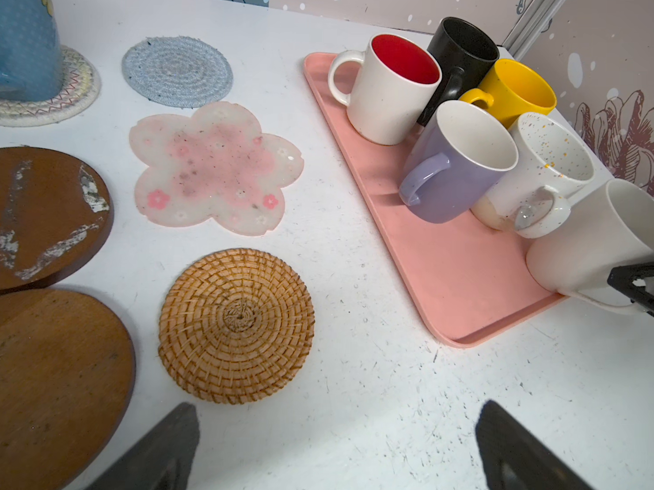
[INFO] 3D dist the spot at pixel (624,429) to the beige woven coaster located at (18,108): 58.9 centimeters
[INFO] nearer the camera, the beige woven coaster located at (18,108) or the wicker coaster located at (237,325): The wicker coaster
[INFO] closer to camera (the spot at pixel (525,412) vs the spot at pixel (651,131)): The spot at pixel (525,412)
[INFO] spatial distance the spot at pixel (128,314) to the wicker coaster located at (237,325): 7.1 centimeters
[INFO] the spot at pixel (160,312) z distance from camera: 21.0 centimeters
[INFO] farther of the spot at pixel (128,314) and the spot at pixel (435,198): The spot at pixel (435,198)
